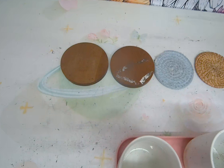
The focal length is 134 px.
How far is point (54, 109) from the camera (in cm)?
28.1
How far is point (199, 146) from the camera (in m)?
0.210
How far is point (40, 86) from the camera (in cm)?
29.5
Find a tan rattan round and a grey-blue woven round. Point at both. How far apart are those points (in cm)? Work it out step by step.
Tan rattan round: pixel (213, 69), depth: about 35.7 cm
Grey-blue woven round: pixel (173, 69), depth: about 34.0 cm
Difference across the image: about 11.4 cm
Depth difference = 35.7 - 34.0 = 1.7 cm
Straight-line distance = sqrt(difference across the image^2 + depth difference^2) = sqrt(11.4^2 + 1.7^2) = 11.5 cm
